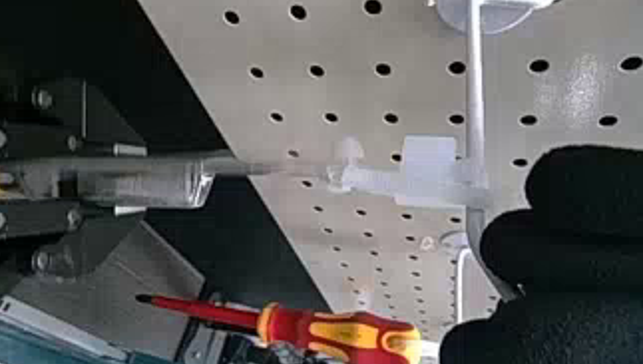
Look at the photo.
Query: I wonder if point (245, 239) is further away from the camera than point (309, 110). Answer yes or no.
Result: Yes
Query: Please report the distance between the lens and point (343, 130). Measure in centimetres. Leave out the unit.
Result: 21.4
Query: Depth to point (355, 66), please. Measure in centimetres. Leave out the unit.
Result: 17.9
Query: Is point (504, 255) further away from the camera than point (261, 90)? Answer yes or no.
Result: No
